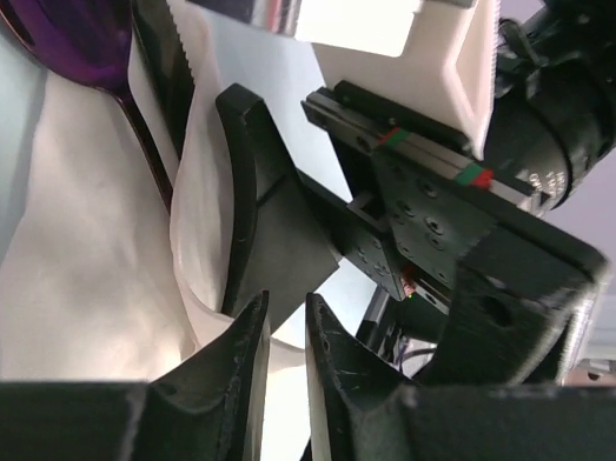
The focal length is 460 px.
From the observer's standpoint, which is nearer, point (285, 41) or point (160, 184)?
point (160, 184)

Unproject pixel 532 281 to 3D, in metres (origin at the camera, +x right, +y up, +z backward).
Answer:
(0.043, -0.010, -0.088)

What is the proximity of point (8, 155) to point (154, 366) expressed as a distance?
9.4 cm

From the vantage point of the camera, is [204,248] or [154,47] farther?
[204,248]

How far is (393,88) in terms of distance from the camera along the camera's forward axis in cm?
12.3

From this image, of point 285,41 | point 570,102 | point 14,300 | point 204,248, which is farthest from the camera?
point 285,41

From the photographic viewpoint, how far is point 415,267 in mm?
184

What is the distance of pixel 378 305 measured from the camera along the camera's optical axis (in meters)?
0.473

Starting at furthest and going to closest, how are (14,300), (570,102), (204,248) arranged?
(204,248) → (570,102) → (14,300)

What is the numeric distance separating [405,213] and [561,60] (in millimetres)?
70

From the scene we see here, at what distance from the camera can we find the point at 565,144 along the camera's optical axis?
0.145 m

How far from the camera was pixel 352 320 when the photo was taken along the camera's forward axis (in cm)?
41.5

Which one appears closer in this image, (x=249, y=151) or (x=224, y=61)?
(x=249, y=151)

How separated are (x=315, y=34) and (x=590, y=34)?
97 millimetres

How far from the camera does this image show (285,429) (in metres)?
0.306

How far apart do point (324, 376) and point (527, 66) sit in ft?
0.400

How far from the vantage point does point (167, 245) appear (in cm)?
16.9

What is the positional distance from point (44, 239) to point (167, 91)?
0.065 m

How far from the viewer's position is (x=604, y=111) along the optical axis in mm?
150

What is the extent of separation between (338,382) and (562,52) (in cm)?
12.8

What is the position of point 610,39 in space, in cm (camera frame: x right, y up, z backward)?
(8.5, 5.4, -13.4)

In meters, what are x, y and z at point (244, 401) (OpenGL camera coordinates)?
(-0.010, -0.028, -0.073)

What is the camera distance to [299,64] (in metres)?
0.247
